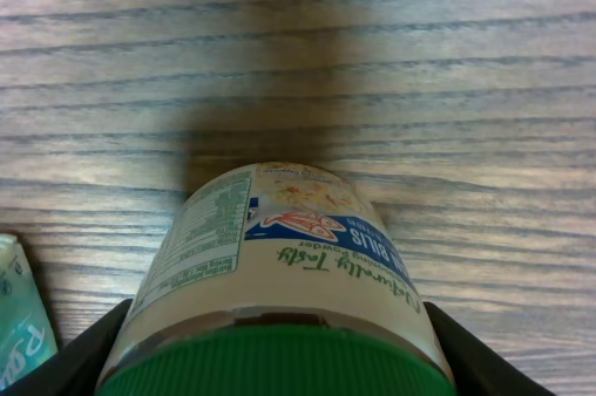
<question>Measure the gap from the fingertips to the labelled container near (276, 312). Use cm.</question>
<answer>4.0 centimetres.</answer>
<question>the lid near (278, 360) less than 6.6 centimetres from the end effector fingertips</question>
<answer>Yes.</answer>
